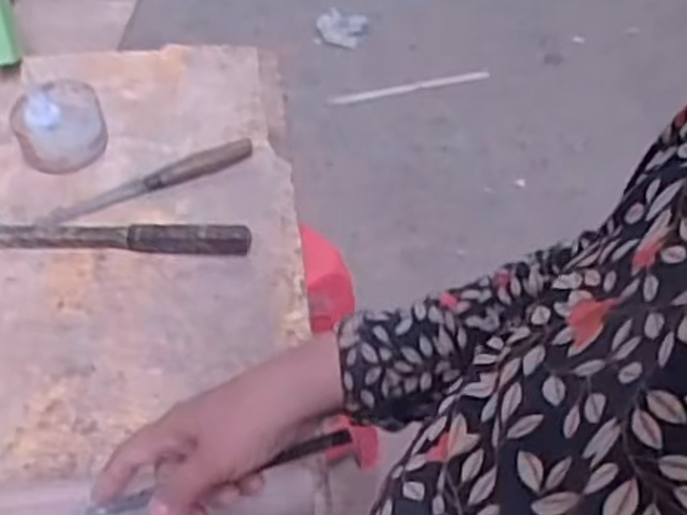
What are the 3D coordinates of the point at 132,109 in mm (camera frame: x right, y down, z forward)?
(-234, -164, 976)

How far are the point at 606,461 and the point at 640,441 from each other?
11mm

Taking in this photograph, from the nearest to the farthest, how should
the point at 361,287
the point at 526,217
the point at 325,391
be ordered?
the point at 325,391 < the point at 361,287 < the point at 526,217

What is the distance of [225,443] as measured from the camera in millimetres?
505

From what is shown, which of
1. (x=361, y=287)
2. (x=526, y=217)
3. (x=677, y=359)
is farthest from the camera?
(x=526, y=217)

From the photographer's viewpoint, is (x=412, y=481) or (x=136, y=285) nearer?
(x=412, y=481)

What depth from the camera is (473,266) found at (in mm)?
1895

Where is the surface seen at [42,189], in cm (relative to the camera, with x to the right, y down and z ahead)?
(-30.1, -6.8, 88.1)

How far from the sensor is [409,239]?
6.372ft

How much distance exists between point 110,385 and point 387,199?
4.585ft

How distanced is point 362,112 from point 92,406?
5.766ft

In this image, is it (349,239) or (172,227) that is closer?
(172,227)

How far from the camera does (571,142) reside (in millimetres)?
2225

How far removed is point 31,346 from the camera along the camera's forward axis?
74.3 centimetres

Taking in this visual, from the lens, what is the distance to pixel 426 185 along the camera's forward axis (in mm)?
2125

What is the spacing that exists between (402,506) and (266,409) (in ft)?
0.717

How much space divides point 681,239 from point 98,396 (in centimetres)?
54.7

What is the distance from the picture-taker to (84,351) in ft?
2.425

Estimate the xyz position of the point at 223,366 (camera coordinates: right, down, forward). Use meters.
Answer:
(-0.099, 0.090, 0.726)

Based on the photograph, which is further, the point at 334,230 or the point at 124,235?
the point at 334,230

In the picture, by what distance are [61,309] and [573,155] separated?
1656 mm

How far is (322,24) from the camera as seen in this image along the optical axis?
2.695 metres

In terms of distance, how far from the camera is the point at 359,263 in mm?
1845
